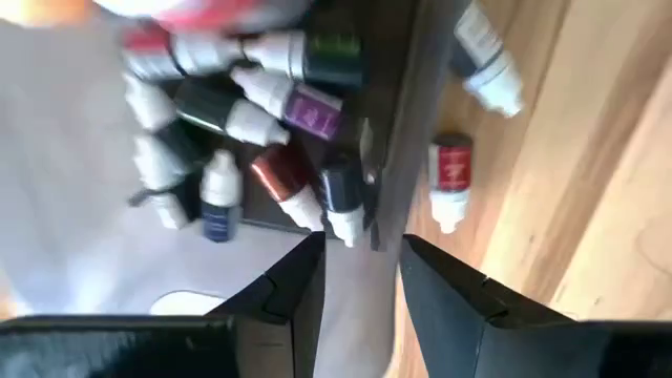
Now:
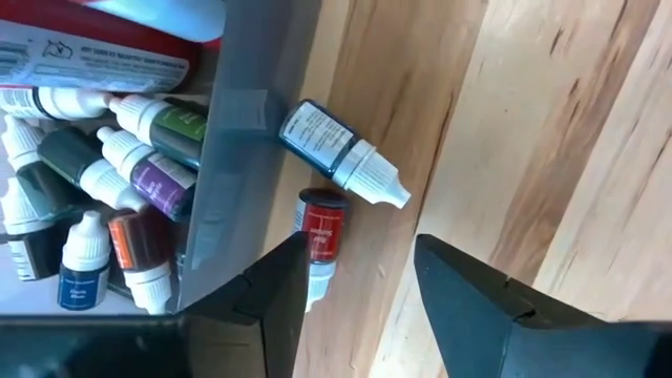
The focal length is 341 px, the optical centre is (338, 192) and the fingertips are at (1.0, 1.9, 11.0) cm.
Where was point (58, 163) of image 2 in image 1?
[200, 115]
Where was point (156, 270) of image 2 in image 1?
[301, 194]
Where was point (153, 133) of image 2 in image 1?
[308, 63]
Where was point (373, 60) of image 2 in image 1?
out of view
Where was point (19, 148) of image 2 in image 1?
[153, 106]
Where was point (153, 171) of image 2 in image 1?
[305, 101]
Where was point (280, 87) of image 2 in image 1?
out of view
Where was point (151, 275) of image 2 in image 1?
[300, 198]
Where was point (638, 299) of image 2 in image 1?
out of view
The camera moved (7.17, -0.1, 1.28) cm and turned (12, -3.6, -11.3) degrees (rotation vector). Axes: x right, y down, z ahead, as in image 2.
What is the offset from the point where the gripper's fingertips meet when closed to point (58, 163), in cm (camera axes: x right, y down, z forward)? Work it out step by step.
Same point in image 1: (200, 115)
Lens distortion: small
Without the rotation = (200, 115) rotated by (-12, 3.6, 11.3) degrees = (238, 166)
Disparity in x = 238 - 58 = 180 px
Pixels from centre = 238 - 338 = -100 px
Depth = (focal length * move right - pixels from centre * move ahead) / disparity = (341 * 7.17 - (-100) * 1.28) / 180 = (2444.97 - (-128)) / 180 = 2572.97 / 180 = 14.3 cm
Right of the camera ≈ -11.9 cm
Down from the camera ≈ -1.2 cm
Offset = (right, down, depth) - fingertips = (-11.9, -1.2, 14.3) - (1.0, 1.9, 11.0) = (-12.9, -3.1, 3.3) cm
Would the fingertips close on that exact spot? no
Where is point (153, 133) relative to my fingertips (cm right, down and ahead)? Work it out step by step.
Same point in image 1: (308, 63)
Lens distortion: small
Without the rotation = (308, 63) rotated by (-12, 3.6, 11.3) degrees = (348, 138)
Disparity in x = 348 - 153 = 195 px
Pixels from centre = 348 - 338 = 10 px
Depth = (focal length * move right - pixels from centre * move ahead) / disparity = (341 * 7.17 - 10 * 1.28) / 195 = (2444.97 - 12.8) / 195 = 2432.17 / 195 = 12.5 cm
Right of the camera = (x - centre x) * depth / focal length = (153 - 338) * 12.5 / 341 = -6.8 cm
Down from the camera = (y - centre y) * depth / focal length = (133 - 192) * 12.5 / 341 = -2.2 cm
Offset = (right, down, depth) - fingertips = (-6.8, -2.2, 12.5) - (1.0, 1.9, 11.0) = (-7.8, -4.1, 1.5) cm
Would the fingertips close on that exact spot? no
